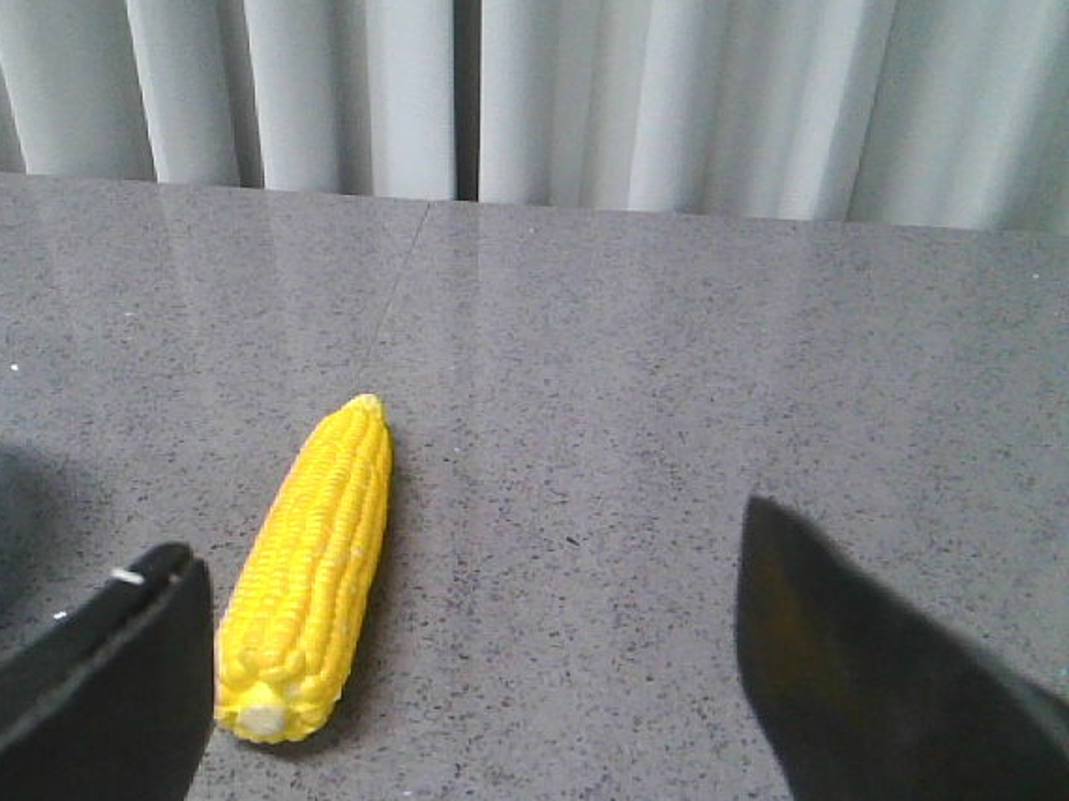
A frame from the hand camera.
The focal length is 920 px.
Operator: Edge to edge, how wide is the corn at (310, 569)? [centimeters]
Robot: That'd be about 4.7 cm.
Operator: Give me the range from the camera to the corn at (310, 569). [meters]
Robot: Approximately 0.324 m.
